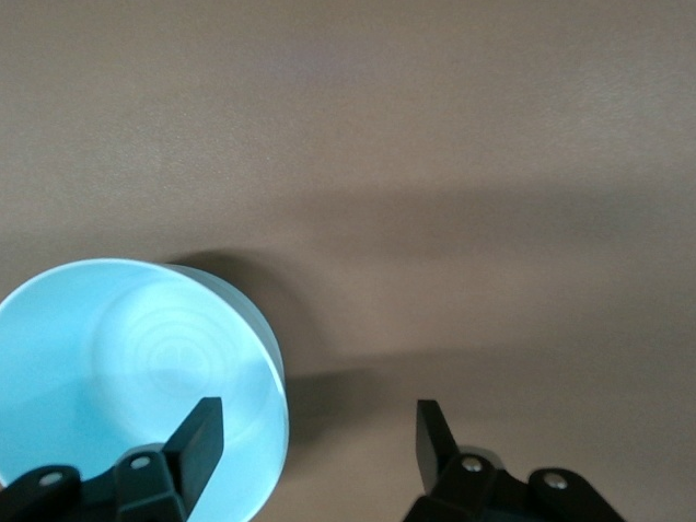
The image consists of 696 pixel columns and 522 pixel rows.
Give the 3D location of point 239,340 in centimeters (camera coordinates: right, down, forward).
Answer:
(-4.7, 3.5, 18.3)

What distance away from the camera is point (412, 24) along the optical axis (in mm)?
167

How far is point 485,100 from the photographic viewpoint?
171 millimetres

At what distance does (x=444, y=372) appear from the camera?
192 millimetres

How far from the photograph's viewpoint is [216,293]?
0.459 ft

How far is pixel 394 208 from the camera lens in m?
0.180

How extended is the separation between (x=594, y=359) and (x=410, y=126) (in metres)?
0.132

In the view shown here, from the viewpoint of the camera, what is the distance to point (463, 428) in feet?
0.645

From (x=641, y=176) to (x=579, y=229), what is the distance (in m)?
0.032

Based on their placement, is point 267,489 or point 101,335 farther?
point 101,335

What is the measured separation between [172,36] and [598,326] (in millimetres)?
219

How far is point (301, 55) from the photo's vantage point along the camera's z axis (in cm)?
17.1

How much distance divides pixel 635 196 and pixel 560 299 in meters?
0.052

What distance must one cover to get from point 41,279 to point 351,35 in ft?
0.483

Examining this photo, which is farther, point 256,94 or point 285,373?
point 285,373

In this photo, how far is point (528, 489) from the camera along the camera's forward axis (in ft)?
0.340

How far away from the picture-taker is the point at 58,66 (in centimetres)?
17.6

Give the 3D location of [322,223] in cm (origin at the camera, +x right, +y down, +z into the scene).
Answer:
(-1.1, -1.6, 18.2)

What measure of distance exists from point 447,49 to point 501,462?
0.185 m

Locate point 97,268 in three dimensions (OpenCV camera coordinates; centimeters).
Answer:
(-8.9, 0.3, 15.0)
